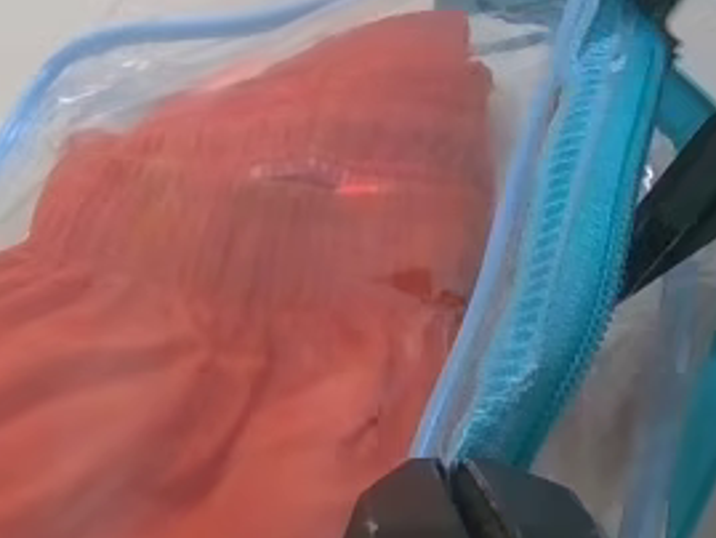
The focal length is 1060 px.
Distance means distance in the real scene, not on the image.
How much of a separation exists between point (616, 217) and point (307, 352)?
0.196ft

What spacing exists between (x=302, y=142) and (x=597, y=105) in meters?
0.066

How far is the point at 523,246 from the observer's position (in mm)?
120

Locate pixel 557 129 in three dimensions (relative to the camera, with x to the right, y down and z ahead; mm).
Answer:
(25, -17, 136)

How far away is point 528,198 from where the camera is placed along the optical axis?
0.131m

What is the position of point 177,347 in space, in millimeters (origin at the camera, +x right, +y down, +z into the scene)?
(-30, 13, 176)

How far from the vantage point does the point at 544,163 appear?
131 mm

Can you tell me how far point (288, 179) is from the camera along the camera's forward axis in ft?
0.615

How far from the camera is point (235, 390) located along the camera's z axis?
6.62 inches

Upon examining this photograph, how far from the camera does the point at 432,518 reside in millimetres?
74

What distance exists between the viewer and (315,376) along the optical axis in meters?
0.161

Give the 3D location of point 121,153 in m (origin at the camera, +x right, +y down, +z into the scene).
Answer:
(-0.047, -0.022, 0.212)

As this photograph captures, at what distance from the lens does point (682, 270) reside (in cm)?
19.4

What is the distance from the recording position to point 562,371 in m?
0.107
